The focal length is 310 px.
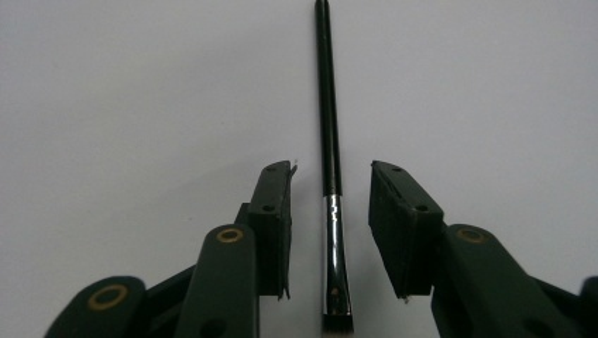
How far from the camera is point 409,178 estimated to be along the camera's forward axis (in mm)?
81

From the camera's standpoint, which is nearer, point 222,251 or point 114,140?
point 222,251

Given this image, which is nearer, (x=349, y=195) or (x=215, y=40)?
(x=349, y=195)

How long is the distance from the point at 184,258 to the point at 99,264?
0.029 m

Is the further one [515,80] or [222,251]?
[515,80]

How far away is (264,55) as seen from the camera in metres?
0.140

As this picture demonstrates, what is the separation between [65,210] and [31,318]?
0.036 meters

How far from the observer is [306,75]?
138 mm

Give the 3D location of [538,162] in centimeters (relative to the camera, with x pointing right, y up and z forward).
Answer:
(10.0, 0.3, 12.7)

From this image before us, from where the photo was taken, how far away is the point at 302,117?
0.427 feet

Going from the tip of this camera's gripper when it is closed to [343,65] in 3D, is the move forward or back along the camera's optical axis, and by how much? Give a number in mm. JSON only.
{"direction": "forward", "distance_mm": 27}

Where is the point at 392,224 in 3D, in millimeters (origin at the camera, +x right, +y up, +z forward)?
(23, -14, 76)

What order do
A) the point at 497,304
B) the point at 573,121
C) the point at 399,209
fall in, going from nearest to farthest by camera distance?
the point at 497,304 → the point at 399,209 → the point at 573,121

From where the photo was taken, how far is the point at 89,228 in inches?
4.37

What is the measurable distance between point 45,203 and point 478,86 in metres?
0.186

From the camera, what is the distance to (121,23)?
0.473 ft

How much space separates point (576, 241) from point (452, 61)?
90mm

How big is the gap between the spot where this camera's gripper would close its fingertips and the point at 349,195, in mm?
12

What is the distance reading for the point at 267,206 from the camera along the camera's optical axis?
7.2 centimetres

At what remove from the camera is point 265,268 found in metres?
0.072

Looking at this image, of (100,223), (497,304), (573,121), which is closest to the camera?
(497,304)

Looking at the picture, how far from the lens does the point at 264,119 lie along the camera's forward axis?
0.424 ft

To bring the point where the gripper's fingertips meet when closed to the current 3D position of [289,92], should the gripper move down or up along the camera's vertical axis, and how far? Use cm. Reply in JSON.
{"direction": "up", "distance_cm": 4.1}

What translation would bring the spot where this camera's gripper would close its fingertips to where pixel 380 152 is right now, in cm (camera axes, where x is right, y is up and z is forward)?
(2.4, 1.4, 1.2)

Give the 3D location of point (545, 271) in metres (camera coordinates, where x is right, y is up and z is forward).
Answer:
(0.090, -0.038, 0.112)

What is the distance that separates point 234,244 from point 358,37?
121 mm

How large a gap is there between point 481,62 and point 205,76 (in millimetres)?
128
